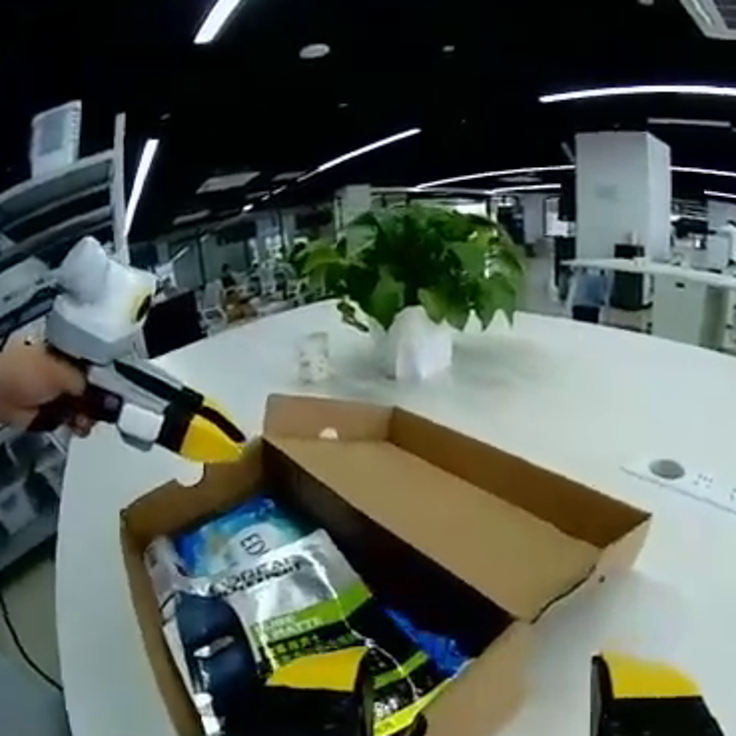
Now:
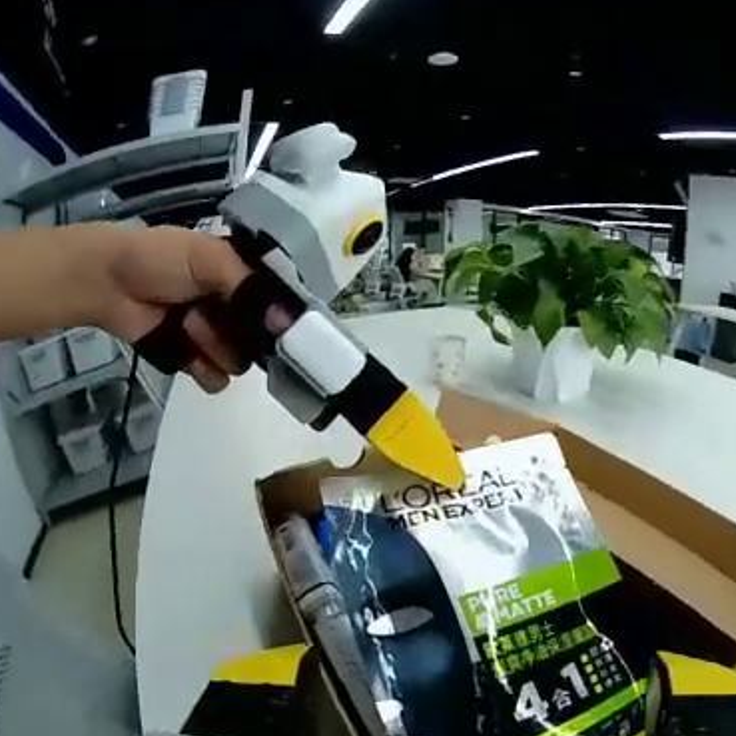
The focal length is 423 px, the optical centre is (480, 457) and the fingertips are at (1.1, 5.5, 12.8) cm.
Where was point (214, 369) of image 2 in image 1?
[75, 427]
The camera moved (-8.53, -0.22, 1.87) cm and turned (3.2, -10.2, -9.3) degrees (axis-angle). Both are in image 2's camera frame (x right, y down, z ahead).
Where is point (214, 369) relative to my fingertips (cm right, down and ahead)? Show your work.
Same point in image 1: (75, 427)
Lens distortion: too large to triangulate
Estimated depth ≈ 18.5 cm
Right of the camera ≈ -13.8 cm
Down from the camera ≈ -4.6 cm
From the fingertips = (right, down, depth) − fingertips = (-13.8, -4.6, 18.5) − (1.1, 5.5, 12.8) = (-14.9, -10.1, 5.7) cm
Between the fingers? no
